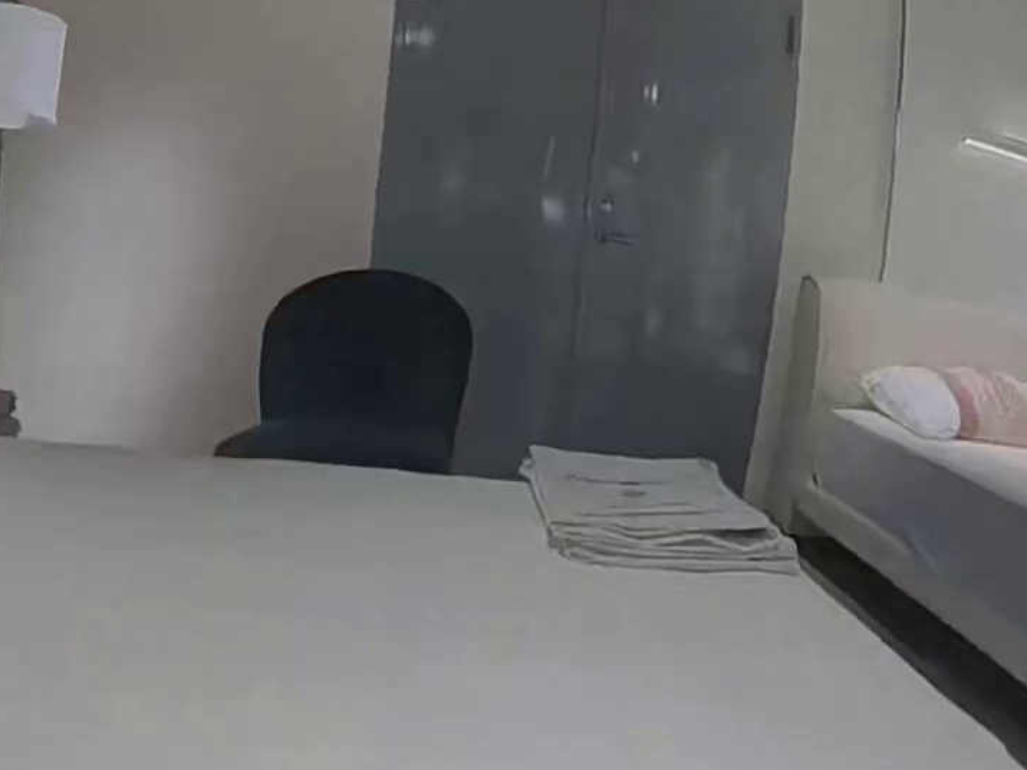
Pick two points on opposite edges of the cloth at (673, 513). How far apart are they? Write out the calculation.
Physical size: about 29.0 cm
Endpoints: (538, 502), (767, 521)
Apparent size = sqrt((767 - 538)^2 + (521 - 502)^2) = 230 px
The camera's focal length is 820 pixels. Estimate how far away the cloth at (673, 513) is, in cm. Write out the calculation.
Distance = focal length * physical size / apparent size = 820 * 29.0 / 230 = 103.4 cm
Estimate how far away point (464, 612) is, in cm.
75.5
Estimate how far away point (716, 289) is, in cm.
273.2
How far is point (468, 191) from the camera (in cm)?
260.7
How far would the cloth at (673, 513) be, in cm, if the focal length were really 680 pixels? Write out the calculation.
Distance = focal length * physical size / apparent size = 680 * 29.0 / 230 = 85.7 cm
